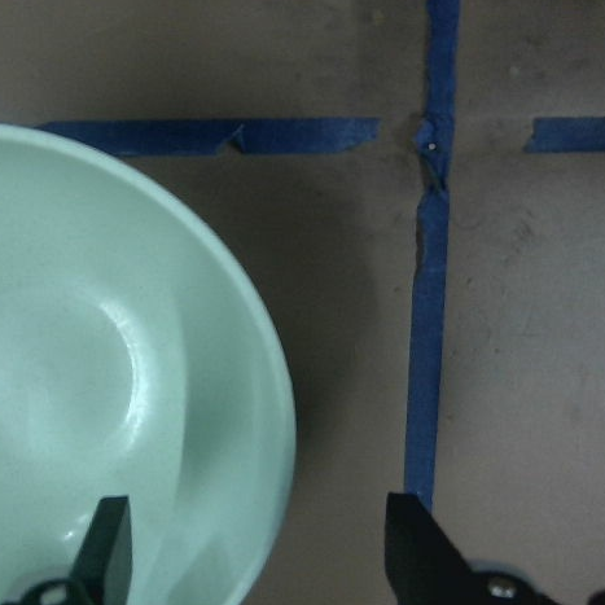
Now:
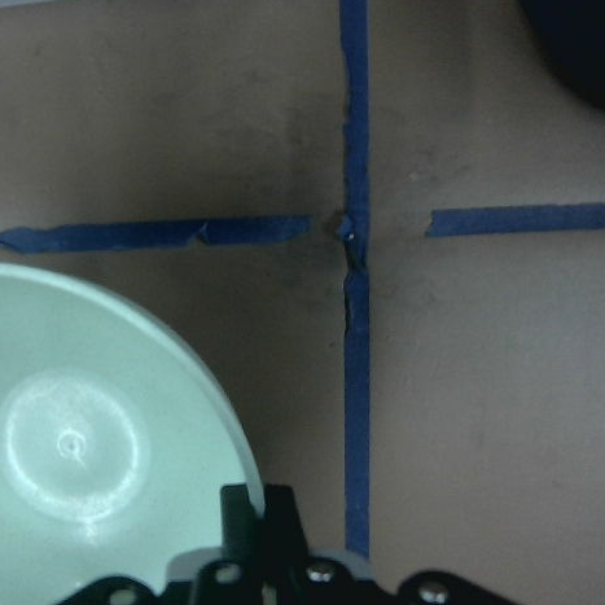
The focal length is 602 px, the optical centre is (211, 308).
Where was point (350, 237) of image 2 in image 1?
[430, 148]
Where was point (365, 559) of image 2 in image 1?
hidden
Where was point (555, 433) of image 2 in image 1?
out of view
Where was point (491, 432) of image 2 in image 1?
[590, 405]
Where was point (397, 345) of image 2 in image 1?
[479, 292]
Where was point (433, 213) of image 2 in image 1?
[536, 121]
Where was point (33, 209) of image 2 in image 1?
[17, 98]
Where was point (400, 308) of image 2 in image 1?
[487, 245]
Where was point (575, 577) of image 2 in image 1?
out of view
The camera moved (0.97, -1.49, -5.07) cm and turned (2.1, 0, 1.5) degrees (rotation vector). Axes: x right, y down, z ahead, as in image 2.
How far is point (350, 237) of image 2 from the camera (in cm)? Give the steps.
Match in image 1: (430, 148)
Lens distortion: small
With the camera's turn undone = (430, 148) rotated by (-2.1, 0, -1.5) degrees = (424, 166)
Shift in x = 424 - 350 = 74 px
Pixels from centre = 424 - 211 = 213 px
Depth = (focal length × move right - pixels from centre × move ahead) / shift = (602 × 0.97 - 213 × (-5.07)) / 74 = (583.94 - (-1079.91)) / 74 = 1663.85 / 74 = 22.5 cm
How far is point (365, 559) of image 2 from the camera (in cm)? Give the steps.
Match in image 1: hidden, so can't triangulate
Depth by eye ≈ 24.6 cm
